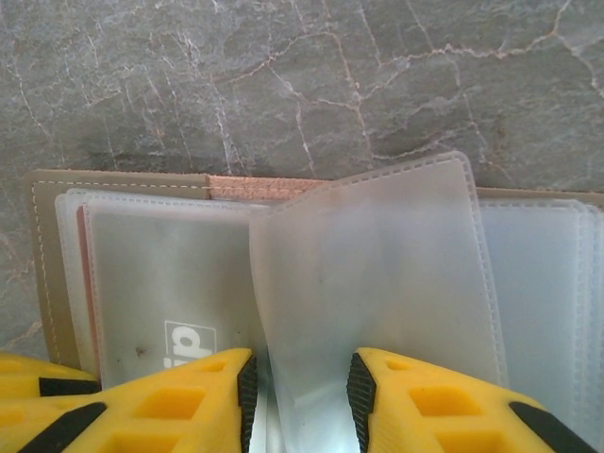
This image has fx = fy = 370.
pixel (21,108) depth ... 0.11 m.
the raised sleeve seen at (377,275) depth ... 0.08 m.
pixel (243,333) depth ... 0.09 m.
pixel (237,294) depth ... 0.09 m.
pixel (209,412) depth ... 0.06 m.
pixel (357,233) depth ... 0.08 m.
